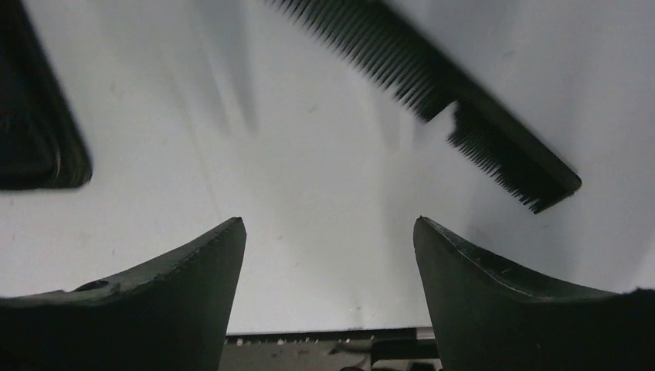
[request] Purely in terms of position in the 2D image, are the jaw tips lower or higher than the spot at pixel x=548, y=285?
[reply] Higher
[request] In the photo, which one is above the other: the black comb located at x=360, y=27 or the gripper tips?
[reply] The black comb located at x=360, y=27
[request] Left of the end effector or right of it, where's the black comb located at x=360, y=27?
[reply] Right
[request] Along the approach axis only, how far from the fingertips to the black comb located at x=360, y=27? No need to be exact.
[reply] Approx. 6 cm
